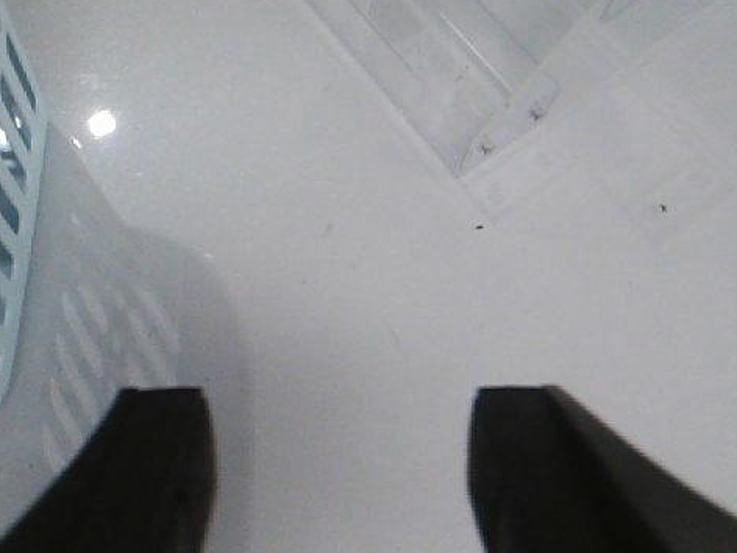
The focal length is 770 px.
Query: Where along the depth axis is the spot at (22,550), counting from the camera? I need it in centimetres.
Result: About 8.2 centimetres
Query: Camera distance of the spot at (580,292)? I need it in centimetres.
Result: About 35.3 centimetres
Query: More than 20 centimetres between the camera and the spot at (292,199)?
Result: Yes
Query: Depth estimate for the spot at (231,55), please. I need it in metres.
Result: About 0.381 metres
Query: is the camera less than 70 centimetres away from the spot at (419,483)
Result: Yes
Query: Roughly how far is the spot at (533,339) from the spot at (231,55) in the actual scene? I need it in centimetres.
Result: About 20.1 centimetres
